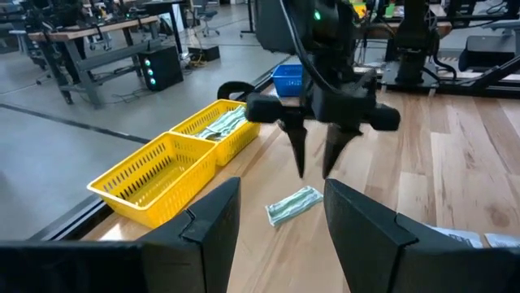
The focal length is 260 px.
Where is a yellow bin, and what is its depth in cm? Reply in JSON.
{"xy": [152, 183], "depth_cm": 42.5}
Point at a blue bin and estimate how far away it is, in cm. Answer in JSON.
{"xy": [282, 80], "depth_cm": 66.9}
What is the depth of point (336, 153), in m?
0.343
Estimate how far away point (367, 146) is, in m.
0.471
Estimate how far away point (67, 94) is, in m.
3.347
